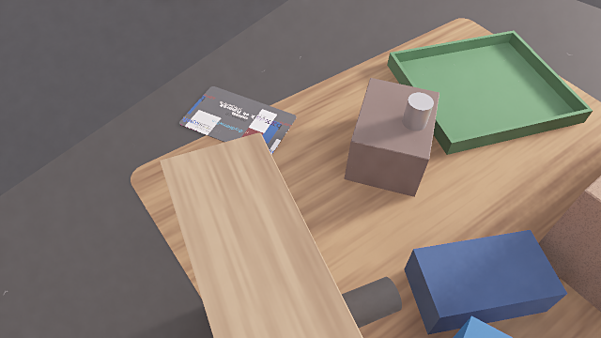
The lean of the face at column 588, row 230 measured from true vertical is 0°.
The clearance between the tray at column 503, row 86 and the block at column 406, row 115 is 0.4cm.
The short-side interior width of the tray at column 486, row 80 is 11.3cm.
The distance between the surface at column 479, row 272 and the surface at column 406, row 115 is 11.7cm.
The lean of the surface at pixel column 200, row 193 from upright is 90°.
